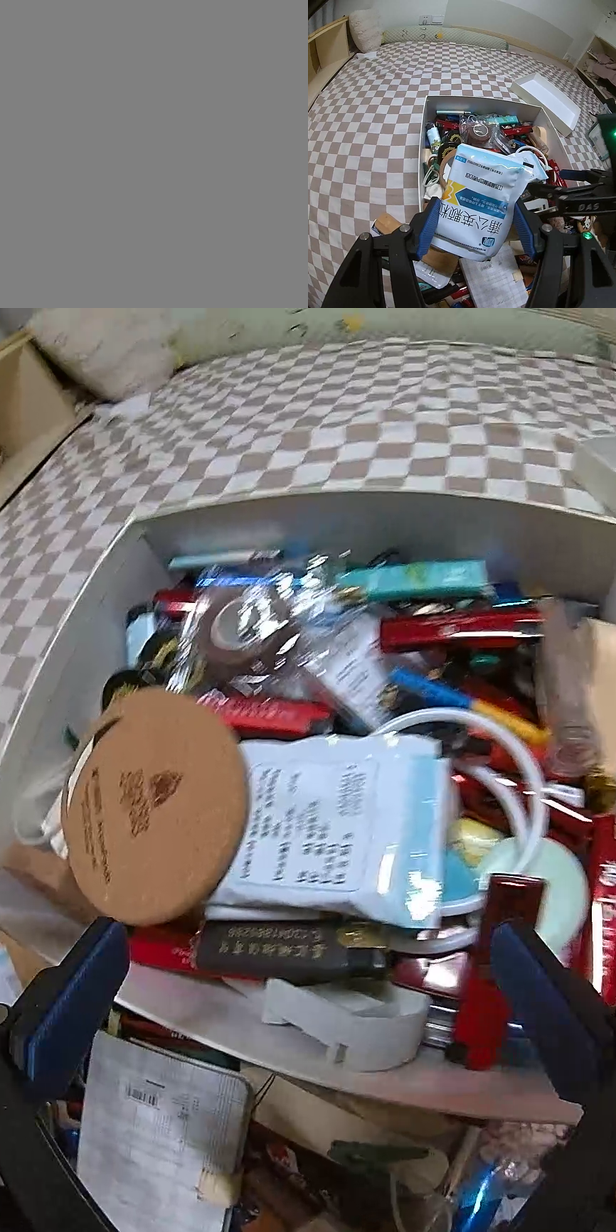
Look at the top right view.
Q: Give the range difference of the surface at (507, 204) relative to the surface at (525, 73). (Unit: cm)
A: Around -60.3 centimetres
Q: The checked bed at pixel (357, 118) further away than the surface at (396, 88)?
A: No
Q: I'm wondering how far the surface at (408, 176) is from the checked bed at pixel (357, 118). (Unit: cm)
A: Around 26.5 centimetres
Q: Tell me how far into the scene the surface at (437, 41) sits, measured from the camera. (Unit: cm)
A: Around 74.4 centimetres
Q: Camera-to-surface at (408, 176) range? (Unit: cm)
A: Around 31.5 centimetres
